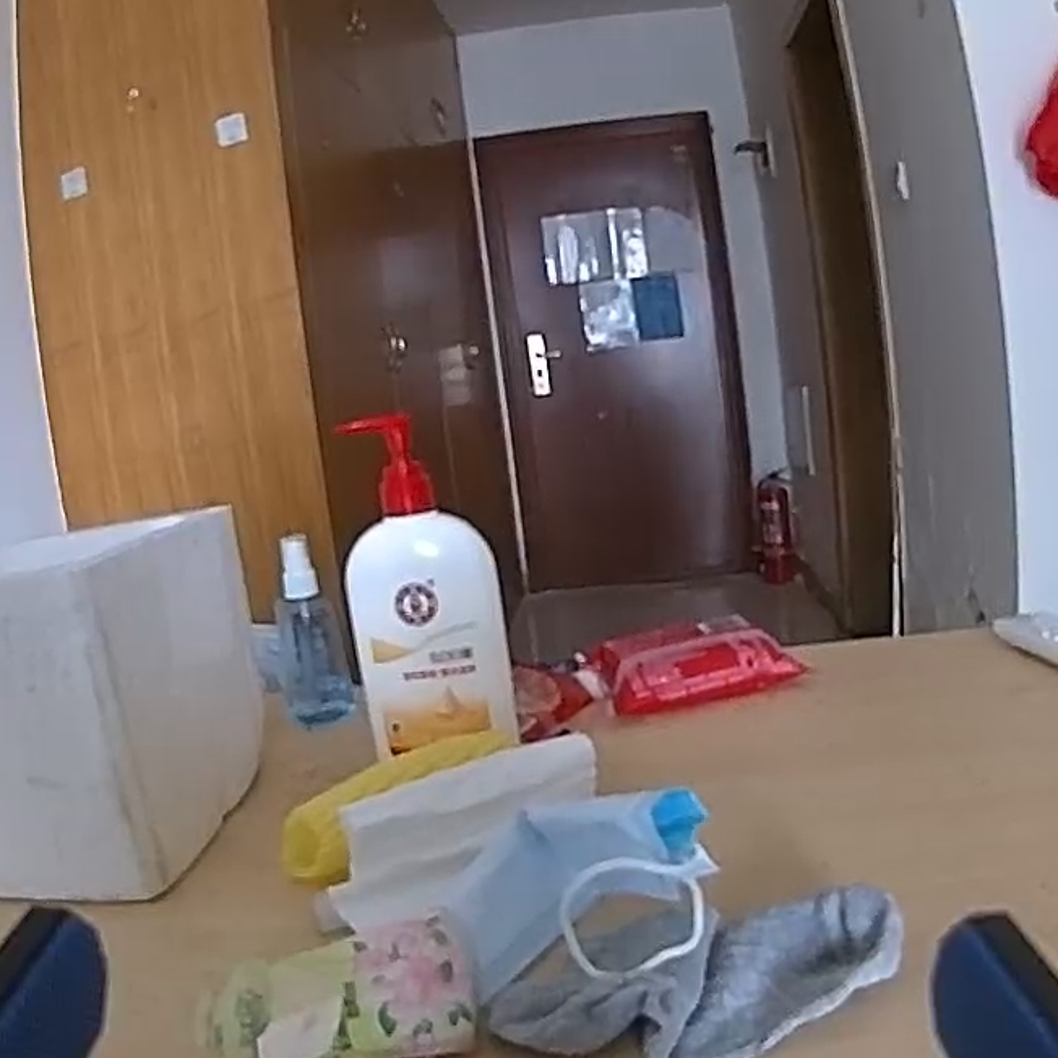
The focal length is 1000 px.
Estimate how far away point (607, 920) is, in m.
0.381
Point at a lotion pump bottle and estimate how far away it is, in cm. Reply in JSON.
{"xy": [427, 648], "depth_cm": 51.2}
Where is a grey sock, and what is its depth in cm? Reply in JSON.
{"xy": [727, 980], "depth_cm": 30.4}
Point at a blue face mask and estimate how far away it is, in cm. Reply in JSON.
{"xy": [597, 867], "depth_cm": 36.3}
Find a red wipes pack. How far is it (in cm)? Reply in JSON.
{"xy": [695, 664], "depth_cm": 59.7}
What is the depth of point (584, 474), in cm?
425.0
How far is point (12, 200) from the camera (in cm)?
169.9
